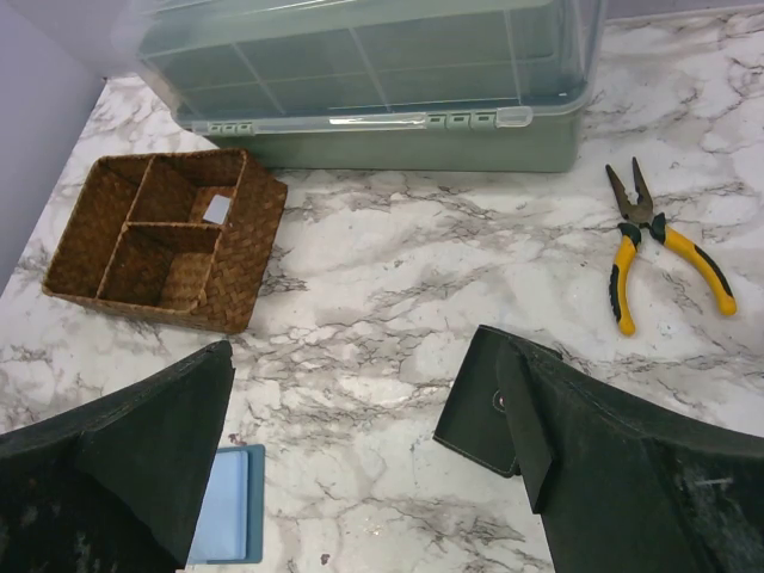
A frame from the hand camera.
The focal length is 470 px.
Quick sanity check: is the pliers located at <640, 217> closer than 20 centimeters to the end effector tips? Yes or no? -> no
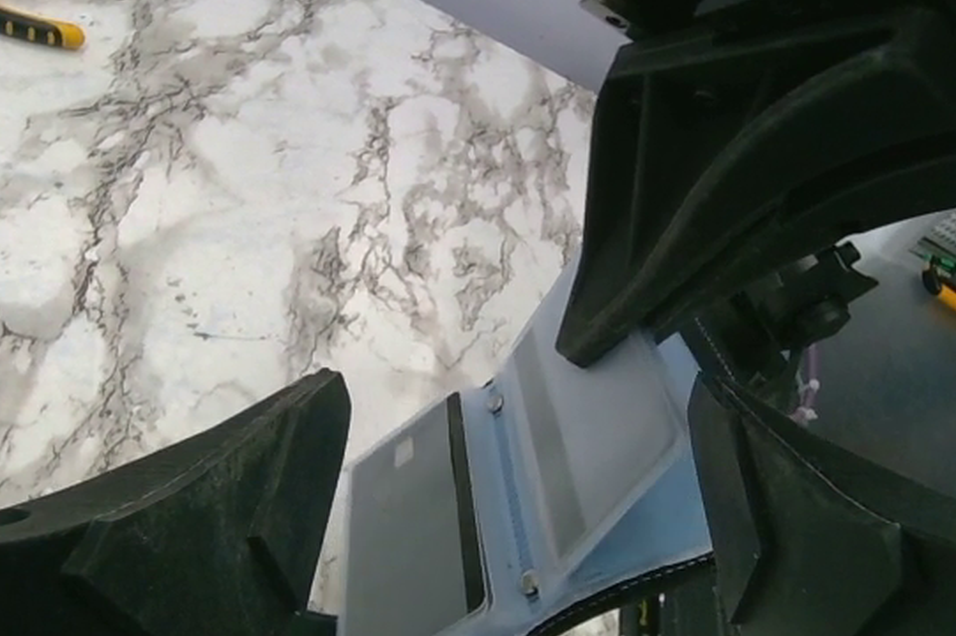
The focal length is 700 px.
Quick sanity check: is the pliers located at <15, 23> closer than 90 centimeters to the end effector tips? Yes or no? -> yes
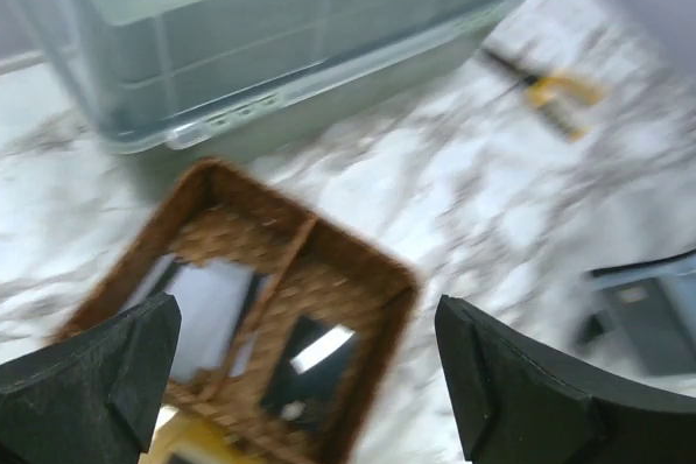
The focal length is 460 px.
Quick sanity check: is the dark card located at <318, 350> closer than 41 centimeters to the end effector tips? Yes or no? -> yes
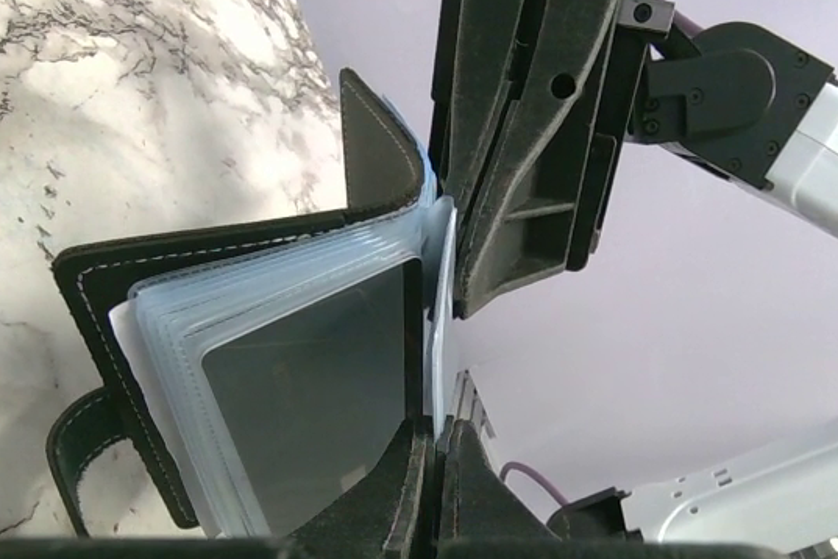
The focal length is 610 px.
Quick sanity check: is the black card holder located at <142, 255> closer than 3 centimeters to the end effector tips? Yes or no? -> no
